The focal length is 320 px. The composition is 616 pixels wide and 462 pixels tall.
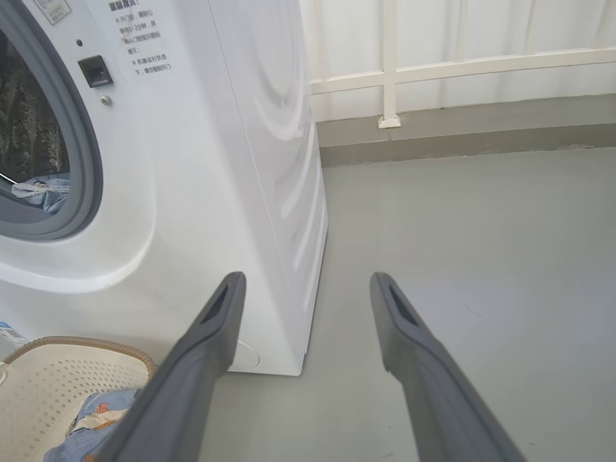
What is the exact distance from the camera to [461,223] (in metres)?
0.715

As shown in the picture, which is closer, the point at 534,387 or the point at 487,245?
the point at 534,387

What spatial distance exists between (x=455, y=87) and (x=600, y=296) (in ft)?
2.546

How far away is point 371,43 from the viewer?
0.915 meters

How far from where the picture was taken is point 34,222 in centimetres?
38.2

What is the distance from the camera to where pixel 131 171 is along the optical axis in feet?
0.975

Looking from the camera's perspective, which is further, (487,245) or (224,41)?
(487,245)

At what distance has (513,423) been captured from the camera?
39.4 cm

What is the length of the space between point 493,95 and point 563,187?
1.463ft

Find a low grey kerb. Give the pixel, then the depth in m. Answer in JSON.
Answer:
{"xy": [496, 135], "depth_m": 0.898}

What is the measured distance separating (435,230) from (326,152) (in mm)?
446

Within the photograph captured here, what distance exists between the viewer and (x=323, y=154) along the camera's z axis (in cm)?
101.0

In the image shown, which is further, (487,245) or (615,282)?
(487,245)

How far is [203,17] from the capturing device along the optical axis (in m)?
0.218

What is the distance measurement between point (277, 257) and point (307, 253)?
0.166m

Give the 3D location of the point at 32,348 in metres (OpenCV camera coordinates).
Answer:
(-0.426, 0.183, 0.458)

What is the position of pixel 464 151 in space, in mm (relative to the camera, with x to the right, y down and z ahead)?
(464, -234, 939)

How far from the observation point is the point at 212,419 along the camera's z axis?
18.30 inches
